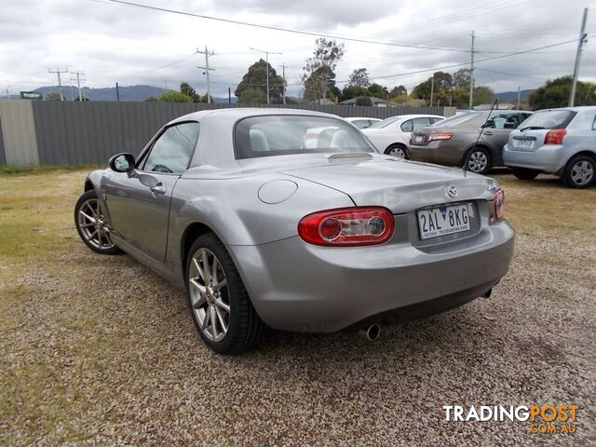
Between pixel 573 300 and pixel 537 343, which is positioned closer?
pixel 537 343

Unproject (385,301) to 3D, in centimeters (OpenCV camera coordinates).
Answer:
(39, 35, 199)

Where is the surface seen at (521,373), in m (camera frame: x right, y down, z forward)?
(1.18, 0.79, 2.35)

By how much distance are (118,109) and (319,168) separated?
43.3ft

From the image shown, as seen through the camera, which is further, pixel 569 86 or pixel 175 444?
pixel 569 86

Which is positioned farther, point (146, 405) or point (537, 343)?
point (537, 343)

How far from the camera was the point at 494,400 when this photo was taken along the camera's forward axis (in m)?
2.14

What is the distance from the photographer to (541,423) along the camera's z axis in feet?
6.55

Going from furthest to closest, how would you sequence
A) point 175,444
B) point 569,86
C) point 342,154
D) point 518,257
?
point 569,86
point 518,257
point 342,154
point 175,444

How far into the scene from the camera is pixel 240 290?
89.2 inches

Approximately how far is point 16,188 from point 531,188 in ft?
33.4

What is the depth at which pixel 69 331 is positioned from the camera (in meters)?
2.82

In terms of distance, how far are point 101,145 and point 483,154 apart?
10.8 meters

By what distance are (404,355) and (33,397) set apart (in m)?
1.92

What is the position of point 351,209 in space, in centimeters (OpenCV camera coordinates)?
(24, -6, 199)

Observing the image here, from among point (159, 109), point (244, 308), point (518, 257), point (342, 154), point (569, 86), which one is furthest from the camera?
point (569, 86)

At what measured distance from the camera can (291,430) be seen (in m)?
1.95

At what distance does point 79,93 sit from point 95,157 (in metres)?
51.7

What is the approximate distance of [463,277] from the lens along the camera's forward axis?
7.23ft

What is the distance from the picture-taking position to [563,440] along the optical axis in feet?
6.19

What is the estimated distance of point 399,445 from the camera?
6.10 ft

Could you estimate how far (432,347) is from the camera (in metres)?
2.62

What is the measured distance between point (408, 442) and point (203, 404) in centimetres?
95
